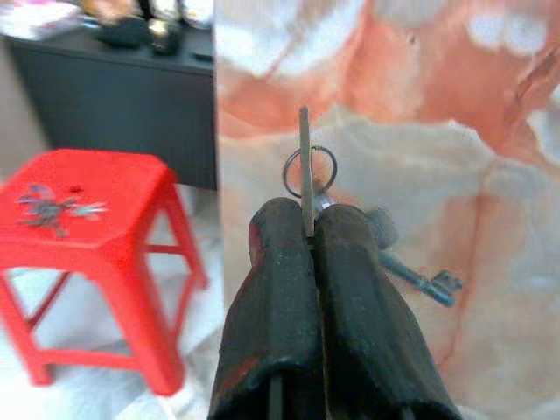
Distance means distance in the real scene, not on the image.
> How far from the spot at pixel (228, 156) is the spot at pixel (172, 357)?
Looks like 709 mm.
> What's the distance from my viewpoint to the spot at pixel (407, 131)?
About 182 mm from the camera.
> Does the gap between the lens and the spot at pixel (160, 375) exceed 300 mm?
yes
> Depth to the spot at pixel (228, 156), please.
Roughly 209 mm from the viewpoint.
